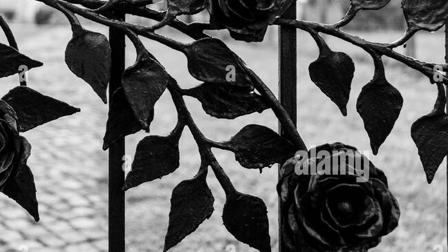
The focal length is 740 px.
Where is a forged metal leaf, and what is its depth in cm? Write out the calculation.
Position in the image: (434, 135)
Edges: (427, 182), (442, 85)
Size in pixels = √((442 - 427)² + (182 - 85)²) = 98 px
Real size ≈ 7.6 cm
Depth = focal length · real size / size in pixels = 740 · 7.6 / 98 = 57.4 cm
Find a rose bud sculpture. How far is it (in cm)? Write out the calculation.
Position in the image: (334, 205)
Edges: (292, 158), (373, 247)
Size in pixels = √((373 - 292)² + (247 - 158)²) = 120 px
Real size ≈ 8.5 cm
Depth = focal length · real size / size in pixels = 740 · 8.5 / 120 = 52.4 cm
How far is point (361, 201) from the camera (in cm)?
52.2
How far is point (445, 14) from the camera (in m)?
0.57
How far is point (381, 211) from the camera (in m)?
0.52
